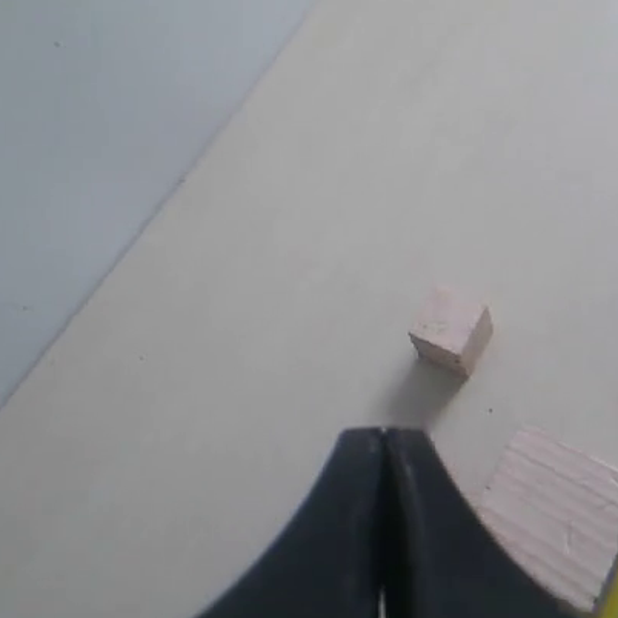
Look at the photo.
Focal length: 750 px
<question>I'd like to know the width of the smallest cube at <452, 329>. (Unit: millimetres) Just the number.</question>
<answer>49</answer>
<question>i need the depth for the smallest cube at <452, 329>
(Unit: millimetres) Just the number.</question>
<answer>481</answer>
